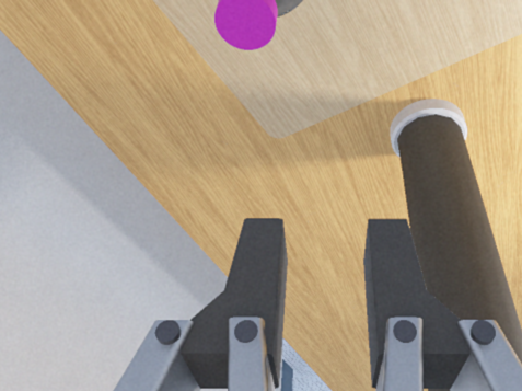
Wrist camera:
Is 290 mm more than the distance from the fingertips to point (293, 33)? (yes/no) no
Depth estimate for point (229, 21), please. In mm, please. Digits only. 227
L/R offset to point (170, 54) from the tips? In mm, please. 163 left
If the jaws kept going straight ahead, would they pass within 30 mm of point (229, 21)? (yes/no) no
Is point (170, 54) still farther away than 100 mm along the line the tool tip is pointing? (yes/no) yes
